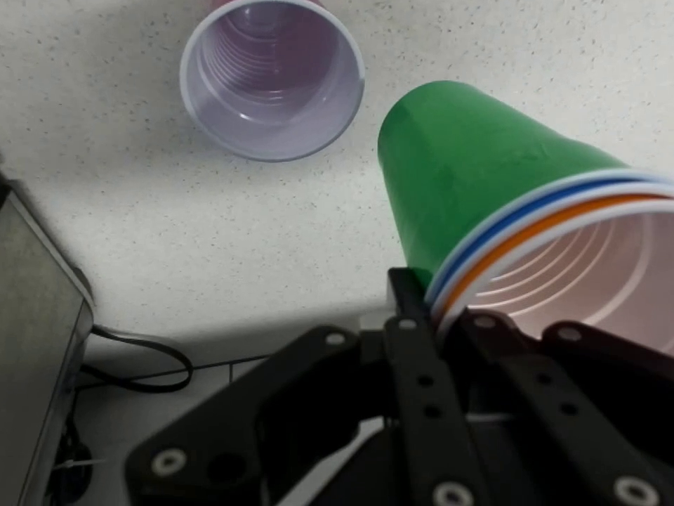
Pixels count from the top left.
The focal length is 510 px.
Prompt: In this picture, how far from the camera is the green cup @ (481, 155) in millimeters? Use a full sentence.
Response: The camera sees the green cup @ (481, 155) at a depth of 162 millimeters.

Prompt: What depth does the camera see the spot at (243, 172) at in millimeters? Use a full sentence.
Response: The distance between the lens and the spot at (243, 172) is 434 millimeters.

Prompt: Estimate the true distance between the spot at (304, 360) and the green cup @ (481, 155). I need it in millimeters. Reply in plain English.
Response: Straight-line distance, the spot at (304, 360) to the green cup @ (481, 155): 90 millimeters.

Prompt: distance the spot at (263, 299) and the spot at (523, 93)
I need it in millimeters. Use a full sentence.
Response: The spot at (263, 299) and the spot at (523, 93) sit about 327 millimeters from each other.

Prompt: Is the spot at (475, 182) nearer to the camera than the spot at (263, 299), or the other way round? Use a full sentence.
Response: Of the spot at (263, 299) and the spot at (475, 182), nearest the camera position is the spot at (475, 182).

